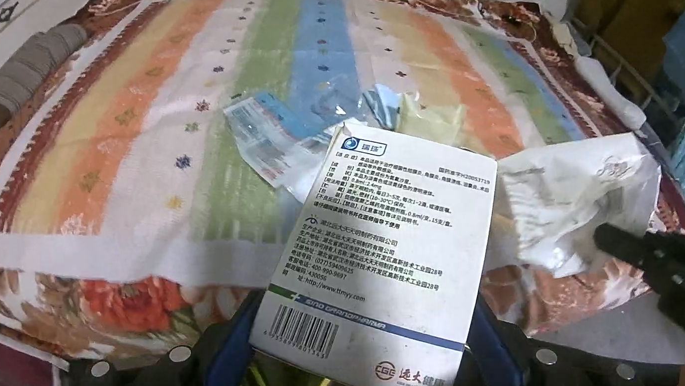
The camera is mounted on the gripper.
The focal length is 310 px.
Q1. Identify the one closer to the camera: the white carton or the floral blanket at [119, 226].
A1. The white carton is closer to the camera.

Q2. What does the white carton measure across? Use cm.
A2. Around 6.9 centimetres across.

